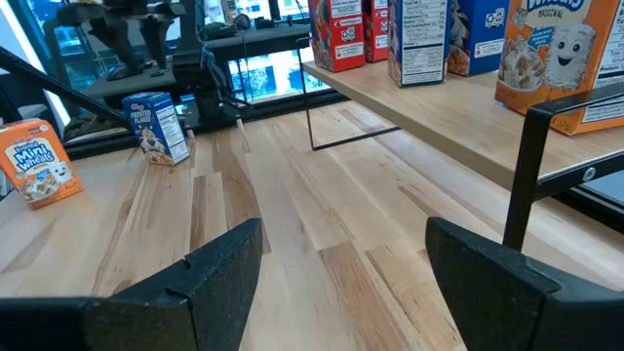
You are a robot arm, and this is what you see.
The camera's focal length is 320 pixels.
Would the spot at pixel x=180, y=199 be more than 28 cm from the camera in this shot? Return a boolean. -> True
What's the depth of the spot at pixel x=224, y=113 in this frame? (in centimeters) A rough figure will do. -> 72
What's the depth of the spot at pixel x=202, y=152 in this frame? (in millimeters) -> 605
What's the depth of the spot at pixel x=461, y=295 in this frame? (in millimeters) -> 84
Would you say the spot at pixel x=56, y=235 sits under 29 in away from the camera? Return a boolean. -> True
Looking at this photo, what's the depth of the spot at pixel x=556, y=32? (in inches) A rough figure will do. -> 7
